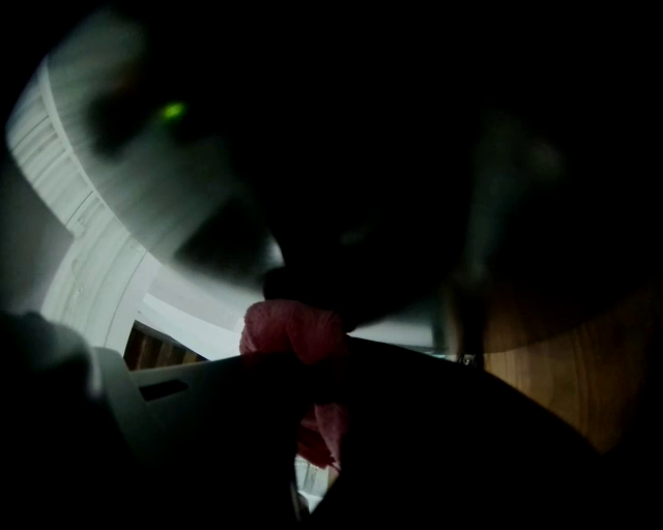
From the camera, how far is point (193,348) (cm)? Return JSON.
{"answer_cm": 74.6}

